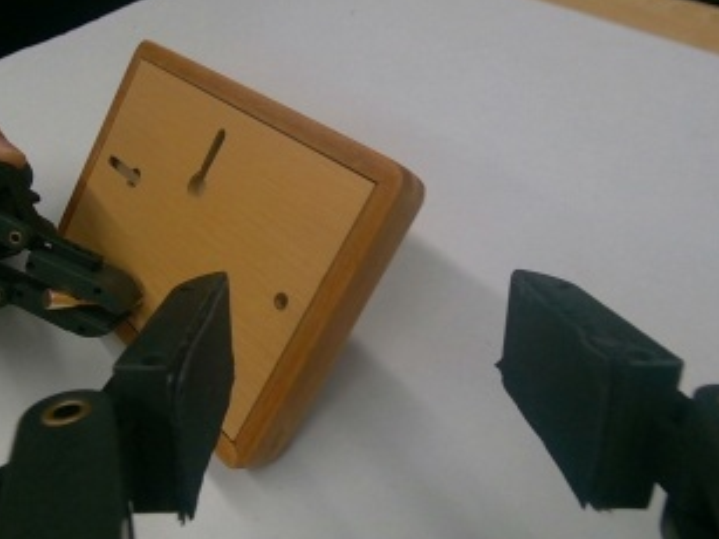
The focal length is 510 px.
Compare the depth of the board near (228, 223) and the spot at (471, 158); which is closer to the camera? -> The board near (228, 223)
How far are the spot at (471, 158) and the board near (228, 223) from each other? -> ~0.156 m
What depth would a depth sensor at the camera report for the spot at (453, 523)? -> ~0.177 m
